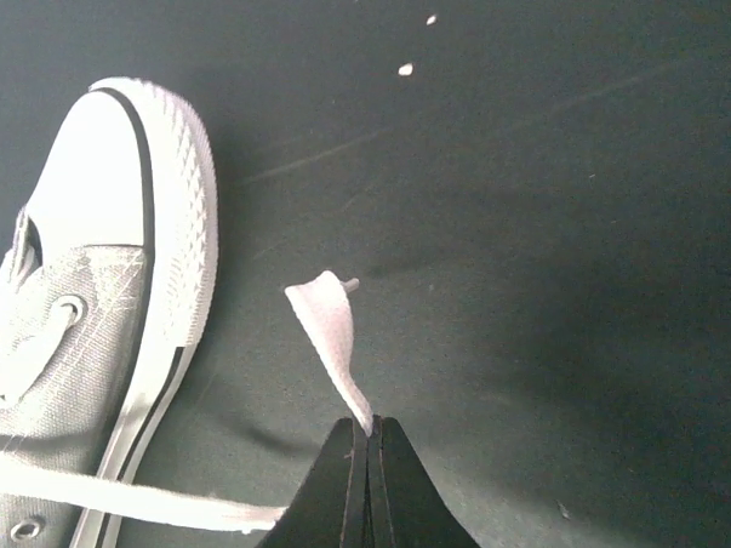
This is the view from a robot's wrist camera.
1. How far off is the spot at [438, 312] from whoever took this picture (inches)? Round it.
6 in
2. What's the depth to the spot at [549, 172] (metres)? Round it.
0.13 m
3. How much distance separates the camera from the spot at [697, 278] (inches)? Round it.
5 in
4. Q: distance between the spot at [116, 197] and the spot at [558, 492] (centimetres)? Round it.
16 cm
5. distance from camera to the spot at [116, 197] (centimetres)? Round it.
15 cm
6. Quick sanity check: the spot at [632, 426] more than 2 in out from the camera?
Yes
